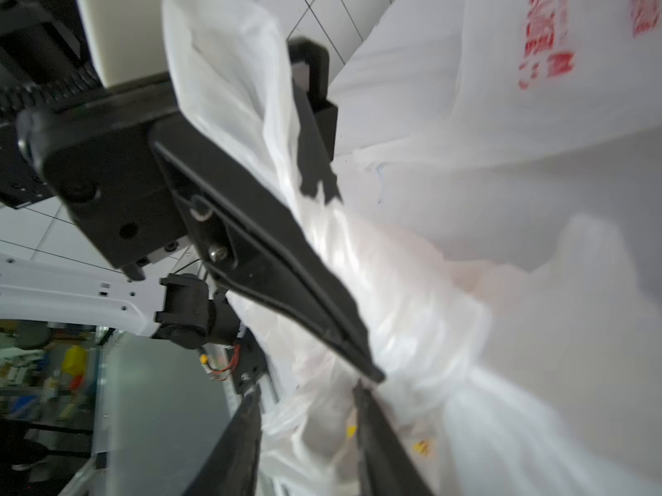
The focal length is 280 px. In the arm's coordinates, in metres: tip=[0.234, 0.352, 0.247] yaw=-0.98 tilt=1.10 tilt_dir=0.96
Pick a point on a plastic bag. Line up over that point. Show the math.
Plastic bag: pixel (579, 73)
Spot straight below the gripper: (452, 414)
Gap right in the picture ≈ 0.185 m
Gap up in the picture ≈ 0.271 m
Picture right, in the arm's axes = (cos(yaw), sin(yaw)) = (cos(-0.98), sin(-0.98)) = (0.557, -0.830)
Picture up, in the arm's axes = (-sin(yaw), cos(yaw)) = (0.830, 0.557)
Move = gap right * picture right + gap up * picture up = 0.185 * (0.557, -0.830) + 0.271 * (0.830, 0.557) = (0.328, -0.003) m
Target = tip + move = (0.234, 0.352) + (0.328, -0.003) = (0.562, 0.349) m
Length of the move = sqrt(0.328^2 + (-0.003)^2) = 0.328 m
Lined up already (within 0.02 m)? 0.328 >= 0.02, so no
